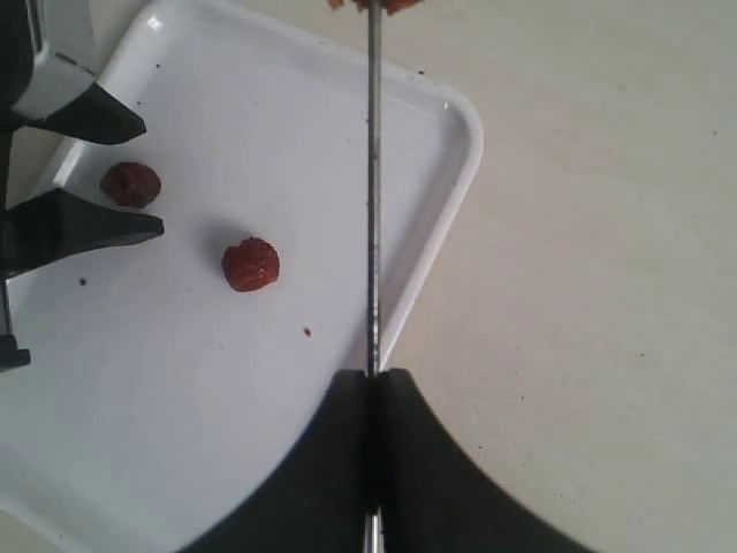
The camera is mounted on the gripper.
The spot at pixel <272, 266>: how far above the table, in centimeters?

Around 1.5 centimetres.

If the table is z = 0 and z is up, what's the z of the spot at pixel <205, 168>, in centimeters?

Around 0.0 centimetres.

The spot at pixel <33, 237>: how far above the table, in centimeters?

Around 6.5 centimetres.

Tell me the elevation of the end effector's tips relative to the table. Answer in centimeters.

Around 13.3 centimetres.

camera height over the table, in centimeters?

Around 25.7 centimetres.

